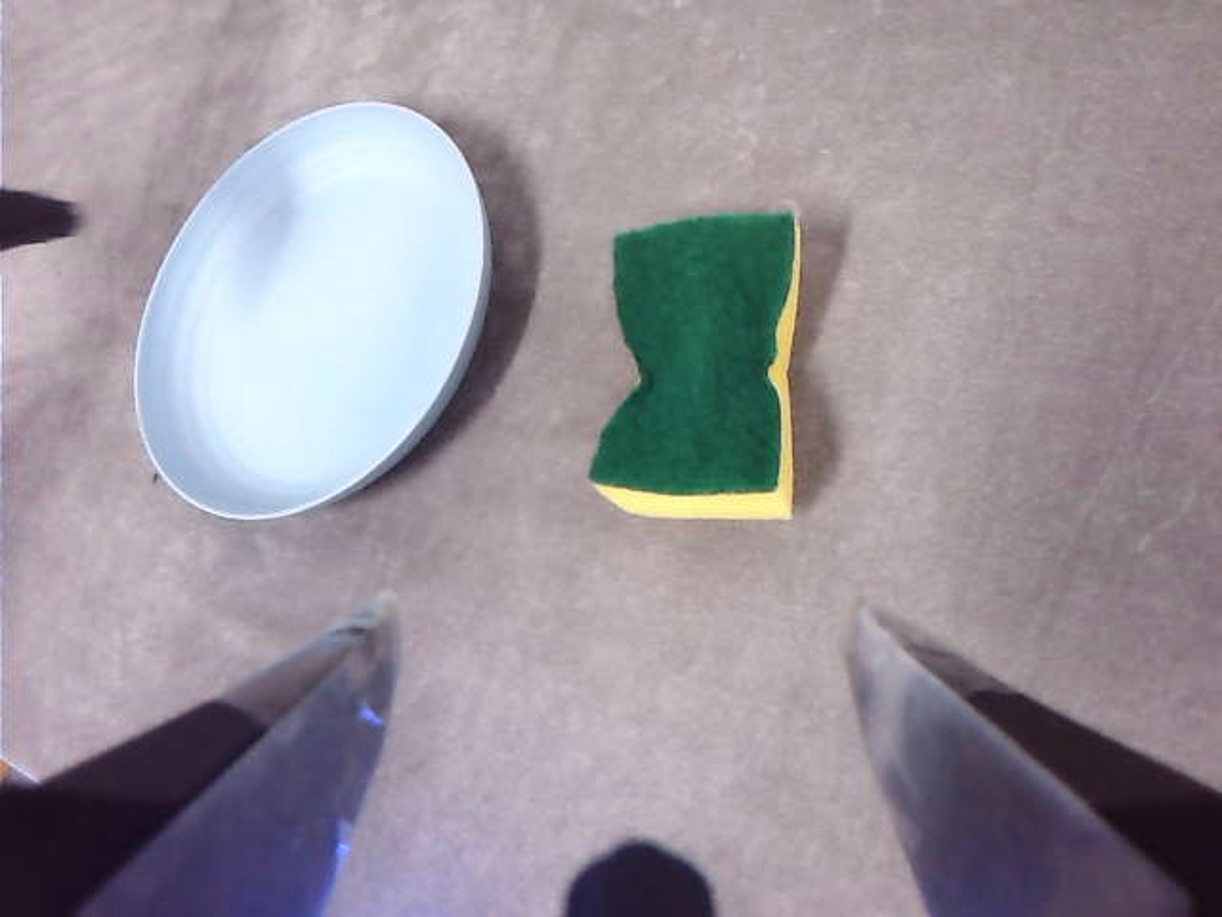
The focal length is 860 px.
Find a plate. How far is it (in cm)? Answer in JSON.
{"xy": [312, 323], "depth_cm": 41.2}
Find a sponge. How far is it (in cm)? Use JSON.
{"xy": [697, 447], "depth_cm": 27.9}
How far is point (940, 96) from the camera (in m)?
0.314
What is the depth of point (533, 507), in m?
0.340
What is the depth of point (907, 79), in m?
0.322
